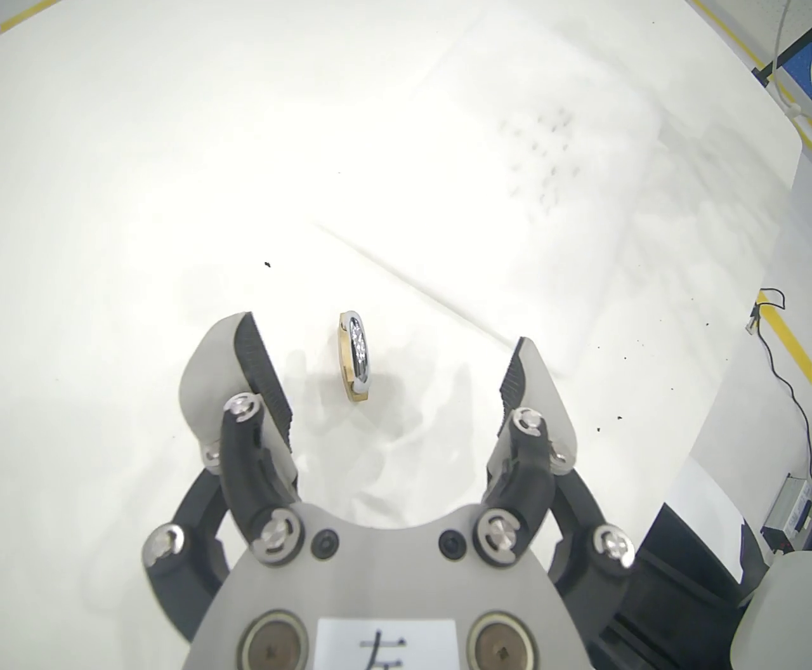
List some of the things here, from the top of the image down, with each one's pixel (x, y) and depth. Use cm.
1. translucent white plastic sheet: [505, 190]; 22.3 cm
2. gold and silver ring: [353, 350]; 16.5 cm

